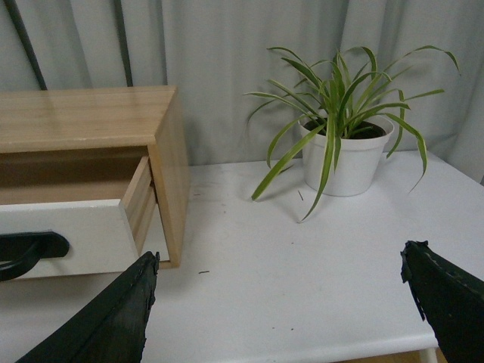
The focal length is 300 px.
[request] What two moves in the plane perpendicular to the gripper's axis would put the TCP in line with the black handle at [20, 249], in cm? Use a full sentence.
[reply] In the gripper's own frame, pointing the fingers straight at the black handle at [20, 249] calls for a shift of 19.6cm left and 10.4cm down.
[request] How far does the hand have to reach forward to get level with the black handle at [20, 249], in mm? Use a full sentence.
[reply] Along where the gripper points, the separation between its tips and the black handle at [20, 249] is 115mm.
